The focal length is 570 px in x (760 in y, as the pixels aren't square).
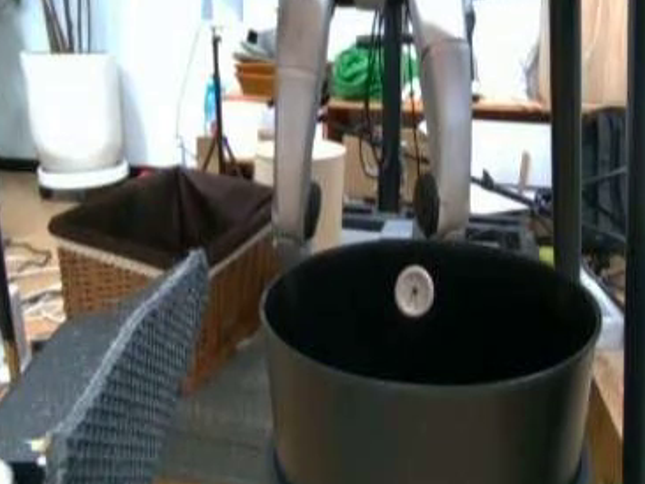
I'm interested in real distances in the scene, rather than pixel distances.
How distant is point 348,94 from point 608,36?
104.2 cm

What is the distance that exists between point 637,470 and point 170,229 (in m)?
1.32

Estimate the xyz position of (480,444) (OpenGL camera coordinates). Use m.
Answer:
(0.080, -0.077, -0.279)

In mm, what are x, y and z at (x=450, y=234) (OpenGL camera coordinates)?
(239, 10, -1039)

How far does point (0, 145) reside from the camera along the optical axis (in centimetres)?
337.1

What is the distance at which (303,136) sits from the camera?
110.0 cm

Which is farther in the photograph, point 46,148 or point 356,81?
point 46,148

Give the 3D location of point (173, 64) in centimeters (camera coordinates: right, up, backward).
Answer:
(-73.0, 66.7, -298.9)

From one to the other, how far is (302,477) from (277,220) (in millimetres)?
820

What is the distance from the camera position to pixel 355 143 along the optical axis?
222.2 centimetres

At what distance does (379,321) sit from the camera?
1.605 feet

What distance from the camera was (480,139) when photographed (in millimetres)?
2261

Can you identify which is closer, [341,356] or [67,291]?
[341,356]

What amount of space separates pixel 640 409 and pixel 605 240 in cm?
182.9

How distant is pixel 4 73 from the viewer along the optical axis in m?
3.29

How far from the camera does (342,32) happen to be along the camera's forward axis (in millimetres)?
2647

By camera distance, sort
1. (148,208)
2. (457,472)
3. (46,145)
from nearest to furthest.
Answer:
(457,472) → (148,208) → (46,145)

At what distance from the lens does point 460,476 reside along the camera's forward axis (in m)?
0.28

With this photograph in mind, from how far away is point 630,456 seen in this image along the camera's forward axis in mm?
282

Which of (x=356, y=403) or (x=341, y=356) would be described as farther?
(x=341, y=356)

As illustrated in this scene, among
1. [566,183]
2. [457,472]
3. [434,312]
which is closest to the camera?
[457,472]

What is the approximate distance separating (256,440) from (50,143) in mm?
2119

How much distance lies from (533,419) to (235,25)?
2.52 m
